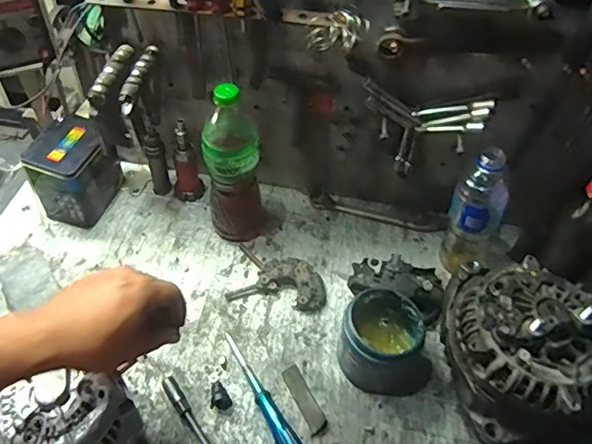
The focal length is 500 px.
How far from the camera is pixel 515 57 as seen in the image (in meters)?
0.617

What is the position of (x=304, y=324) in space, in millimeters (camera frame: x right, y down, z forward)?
(8, 140, 729)

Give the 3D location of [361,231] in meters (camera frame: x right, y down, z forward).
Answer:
(0.101, 0.012, 0.837)

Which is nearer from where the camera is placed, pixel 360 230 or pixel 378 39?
pixel 378 39

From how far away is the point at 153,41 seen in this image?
67.4 cm

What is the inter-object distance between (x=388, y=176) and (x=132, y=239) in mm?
427

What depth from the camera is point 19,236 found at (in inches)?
30.78

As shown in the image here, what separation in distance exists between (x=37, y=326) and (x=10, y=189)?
568mm

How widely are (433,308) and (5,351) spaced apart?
540mm

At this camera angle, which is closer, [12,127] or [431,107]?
[431,107]

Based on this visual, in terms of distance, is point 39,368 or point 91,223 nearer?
point 39,368

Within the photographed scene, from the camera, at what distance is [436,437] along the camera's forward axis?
2.153 ft

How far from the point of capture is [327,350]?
2.335 ft

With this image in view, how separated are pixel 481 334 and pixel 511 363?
0.117ft

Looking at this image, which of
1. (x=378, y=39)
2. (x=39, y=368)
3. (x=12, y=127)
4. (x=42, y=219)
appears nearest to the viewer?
(x=39, y=368)

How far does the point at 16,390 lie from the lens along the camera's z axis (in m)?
0.483

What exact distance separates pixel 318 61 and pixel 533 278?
1.176 feet

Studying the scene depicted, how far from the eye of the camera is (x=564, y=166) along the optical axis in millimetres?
745

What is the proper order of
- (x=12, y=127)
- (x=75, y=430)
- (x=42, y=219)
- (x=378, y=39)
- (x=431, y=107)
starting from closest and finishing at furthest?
(x=75, y=430) < (x=378, y=39) < (x=431, y=107) < (x=42, y=219) < (x=12, y=127)

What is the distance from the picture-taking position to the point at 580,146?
0.708m

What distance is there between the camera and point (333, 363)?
700 mm

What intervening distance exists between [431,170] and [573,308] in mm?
296

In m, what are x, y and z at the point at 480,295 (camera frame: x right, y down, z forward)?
(0.197, 0.076, 0.593)
